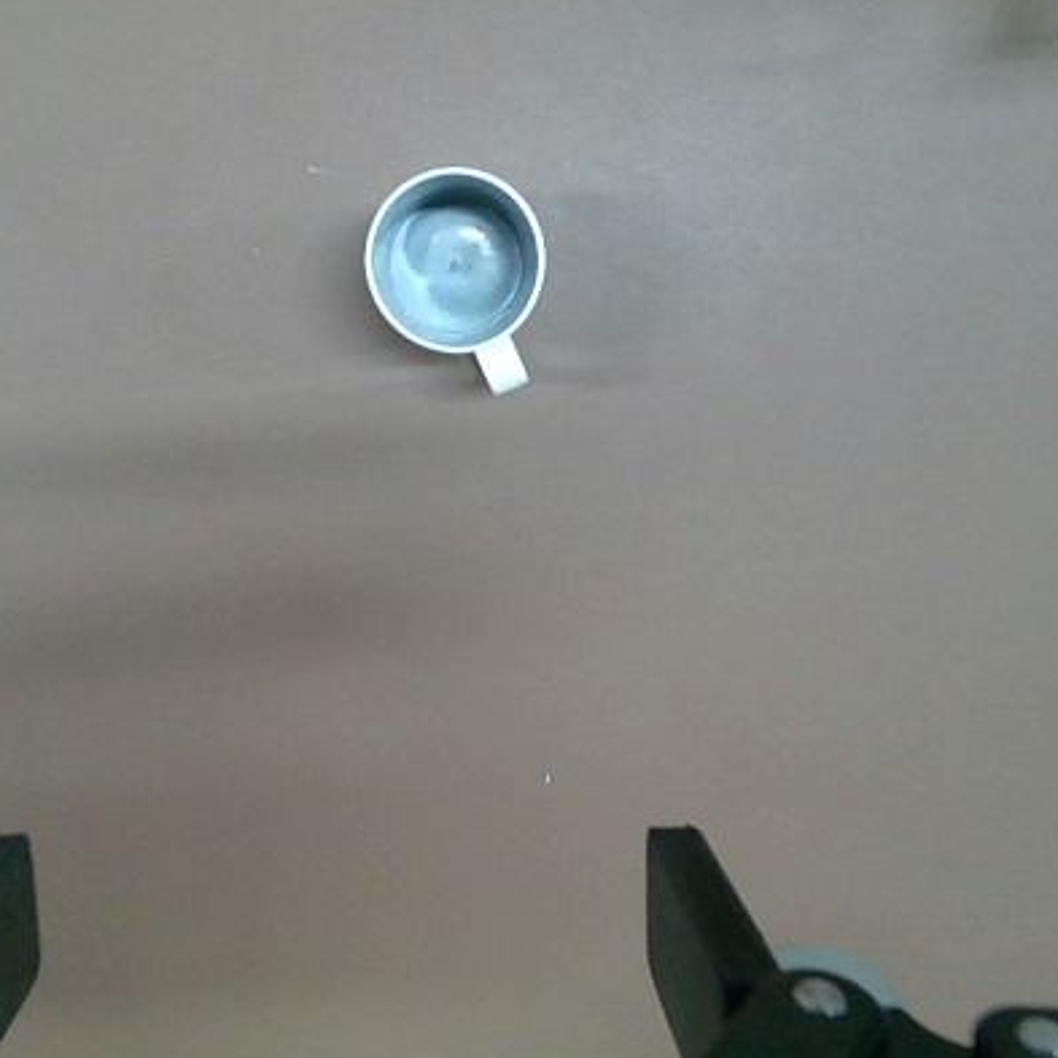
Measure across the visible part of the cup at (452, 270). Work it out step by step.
True size ~ 9.3 cm
Endpoints: (439, 352), (469, 168)
Size in the image = sqrt((469 - 439)**2 + (352 - 168)**2) = 186 px
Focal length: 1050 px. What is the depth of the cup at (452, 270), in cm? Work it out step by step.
Distance = focal length * true size / size in the image = 1050 * 9.3 / 186 = 52.5 cm
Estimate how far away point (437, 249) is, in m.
0.555
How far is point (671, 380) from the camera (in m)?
0.568
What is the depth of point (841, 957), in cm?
62.4
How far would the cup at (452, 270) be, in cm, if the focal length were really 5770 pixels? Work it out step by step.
Distance = focal length * true size / size in the image = 5770 * 9.3 / 186 = 288.5 cm
